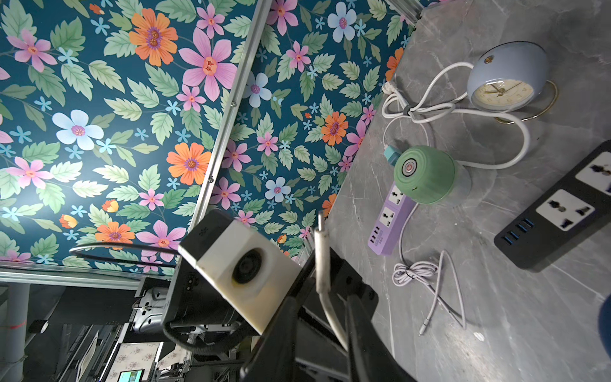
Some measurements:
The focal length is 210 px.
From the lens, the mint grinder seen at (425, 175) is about 32.3 centimetres away.
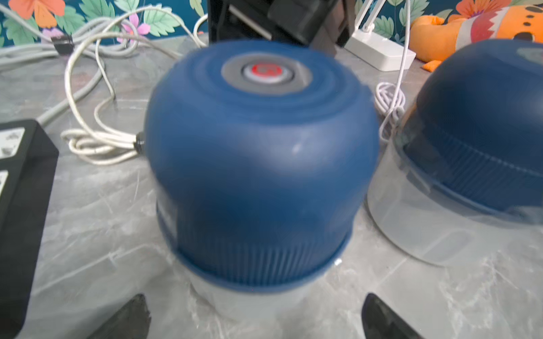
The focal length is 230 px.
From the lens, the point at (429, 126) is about 13.4 centimetres away.
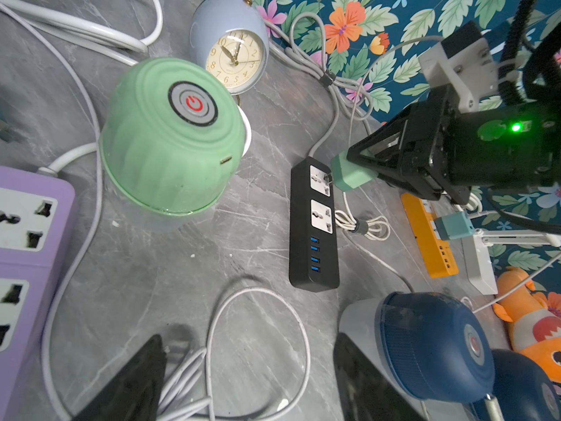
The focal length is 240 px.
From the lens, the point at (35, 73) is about 18.1 centimetres away.
